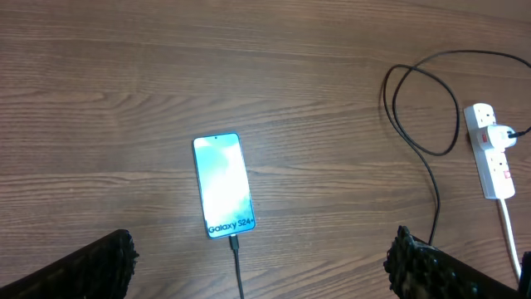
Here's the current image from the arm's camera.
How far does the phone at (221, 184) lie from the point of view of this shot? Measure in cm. 42.2 centimetres.
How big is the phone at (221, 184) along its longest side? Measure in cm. 15.5 centimetres.
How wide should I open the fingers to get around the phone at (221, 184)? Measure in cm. 7.6 centimetres.
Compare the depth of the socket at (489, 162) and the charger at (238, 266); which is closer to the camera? The charger.
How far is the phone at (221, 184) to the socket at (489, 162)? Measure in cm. 55.8 centimetres.
